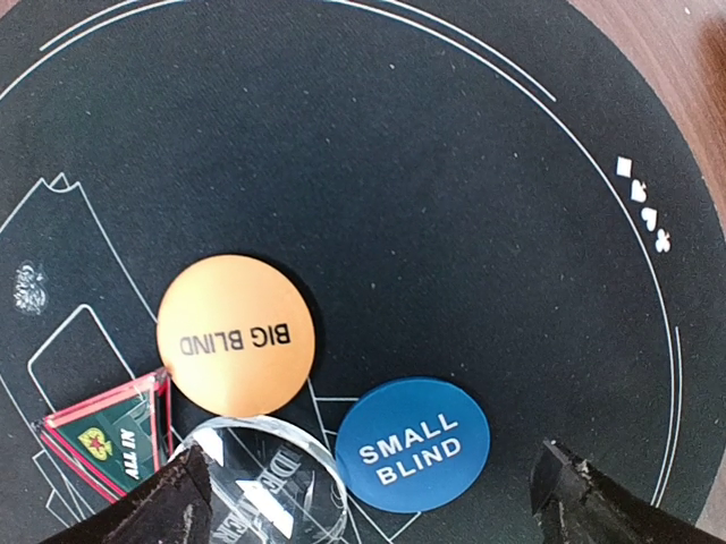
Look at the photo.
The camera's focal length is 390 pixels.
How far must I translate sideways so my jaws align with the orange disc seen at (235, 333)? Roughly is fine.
4 cm left
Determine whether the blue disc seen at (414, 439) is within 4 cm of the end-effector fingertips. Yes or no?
yes
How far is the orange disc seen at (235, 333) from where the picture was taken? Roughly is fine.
10 cm
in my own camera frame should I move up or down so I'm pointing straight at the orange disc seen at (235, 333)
up
